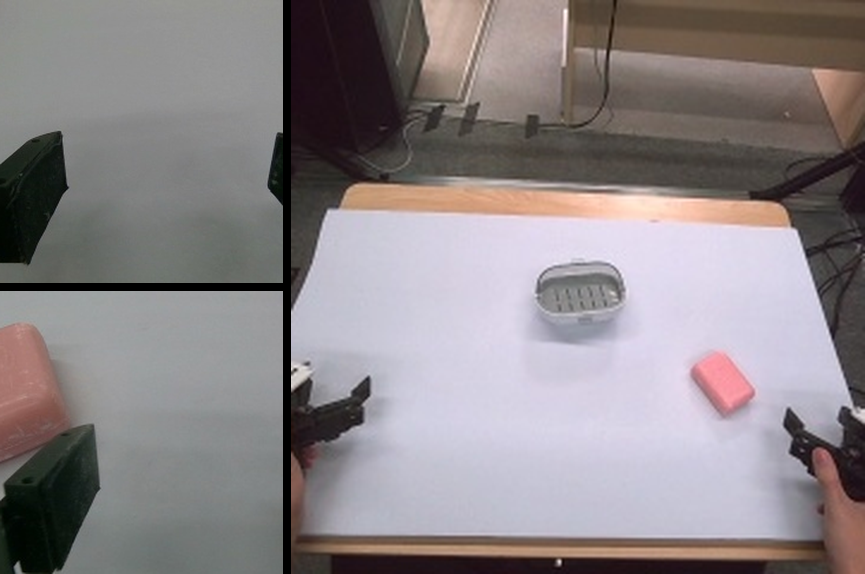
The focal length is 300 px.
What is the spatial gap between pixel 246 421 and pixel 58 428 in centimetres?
8.9

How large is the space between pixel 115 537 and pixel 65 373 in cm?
10.7

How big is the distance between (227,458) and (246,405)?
33 mm

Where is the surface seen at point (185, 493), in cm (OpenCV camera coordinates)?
(1.8, 2.6, 12.4)

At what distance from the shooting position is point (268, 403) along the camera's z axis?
0.467 ft

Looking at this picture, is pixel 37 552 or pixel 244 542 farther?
pixel 244 542

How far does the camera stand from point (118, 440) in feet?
0.48

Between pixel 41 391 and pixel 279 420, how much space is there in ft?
0.36

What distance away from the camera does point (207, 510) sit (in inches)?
4.63

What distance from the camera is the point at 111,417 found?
15.7cm

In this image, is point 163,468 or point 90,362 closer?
point 163,468

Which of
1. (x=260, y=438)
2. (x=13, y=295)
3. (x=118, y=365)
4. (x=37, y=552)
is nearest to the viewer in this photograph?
(x=37, y=552)

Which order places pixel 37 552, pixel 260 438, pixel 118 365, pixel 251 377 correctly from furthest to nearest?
pixel 118 365 > pixel 251 377 > pixel 260 438 > pixel 37 552

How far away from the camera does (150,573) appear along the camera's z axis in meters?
0.11

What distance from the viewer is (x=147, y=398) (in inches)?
6.31

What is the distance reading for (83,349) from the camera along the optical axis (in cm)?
19.8

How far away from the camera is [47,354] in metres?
0.17

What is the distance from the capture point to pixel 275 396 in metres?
0.14

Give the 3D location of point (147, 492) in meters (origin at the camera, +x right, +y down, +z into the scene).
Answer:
(0.003, 0.025, 0.127)

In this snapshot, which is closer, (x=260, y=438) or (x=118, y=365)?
(x=260, y=438)

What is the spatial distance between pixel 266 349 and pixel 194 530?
115 millimetres

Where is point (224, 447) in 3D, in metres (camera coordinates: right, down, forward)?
(0.038, 0.007, 0.133)

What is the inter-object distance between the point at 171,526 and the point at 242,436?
53mm
